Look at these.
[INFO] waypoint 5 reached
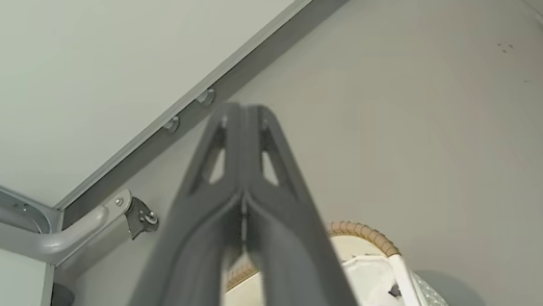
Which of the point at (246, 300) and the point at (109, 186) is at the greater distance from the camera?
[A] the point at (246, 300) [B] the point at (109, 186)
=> [B] the point at (109, 186)
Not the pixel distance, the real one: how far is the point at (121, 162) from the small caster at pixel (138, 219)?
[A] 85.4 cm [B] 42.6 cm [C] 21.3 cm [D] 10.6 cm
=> [C] 21.3 cm
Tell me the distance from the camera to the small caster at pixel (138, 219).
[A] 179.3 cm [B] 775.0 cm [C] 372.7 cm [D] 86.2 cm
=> [D] 86.2 cm
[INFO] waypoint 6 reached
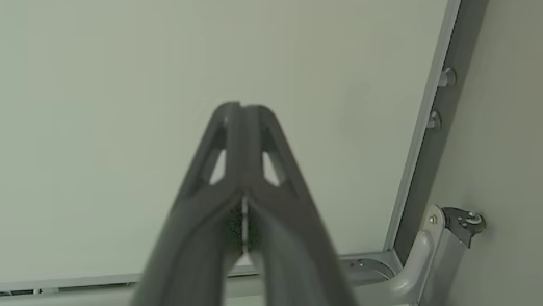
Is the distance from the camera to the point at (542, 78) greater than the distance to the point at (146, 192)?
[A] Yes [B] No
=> [B] No
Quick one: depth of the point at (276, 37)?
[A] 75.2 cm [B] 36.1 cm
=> [A] 75.2 cm
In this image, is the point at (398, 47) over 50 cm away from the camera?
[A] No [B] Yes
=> [B] Yes
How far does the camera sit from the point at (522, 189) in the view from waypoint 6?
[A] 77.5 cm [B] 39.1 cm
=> [A] 77.5 cm
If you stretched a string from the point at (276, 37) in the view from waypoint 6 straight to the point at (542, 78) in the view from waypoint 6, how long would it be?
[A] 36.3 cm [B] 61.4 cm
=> [A] 36.3 cm
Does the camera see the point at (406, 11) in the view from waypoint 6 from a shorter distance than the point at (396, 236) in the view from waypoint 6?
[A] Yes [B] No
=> [A] Yes
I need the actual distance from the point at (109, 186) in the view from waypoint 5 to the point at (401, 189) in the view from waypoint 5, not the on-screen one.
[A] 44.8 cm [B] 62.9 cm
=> [B] 62.9 cm
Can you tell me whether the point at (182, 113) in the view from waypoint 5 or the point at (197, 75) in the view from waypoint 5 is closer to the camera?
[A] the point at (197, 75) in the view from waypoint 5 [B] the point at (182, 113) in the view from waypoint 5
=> [A] the point at (197, 75) in the view from waypoint 5
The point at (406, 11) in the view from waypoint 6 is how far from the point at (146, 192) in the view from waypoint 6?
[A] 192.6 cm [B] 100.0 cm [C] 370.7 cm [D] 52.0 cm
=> [D] 52.0 cm
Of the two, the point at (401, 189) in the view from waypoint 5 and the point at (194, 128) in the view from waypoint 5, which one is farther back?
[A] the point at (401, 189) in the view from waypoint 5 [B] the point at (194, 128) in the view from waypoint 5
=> [B] the point at (194, 128) in the view from waypoint 5
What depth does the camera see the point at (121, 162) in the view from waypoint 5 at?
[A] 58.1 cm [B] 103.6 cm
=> [B] 103.6 cm
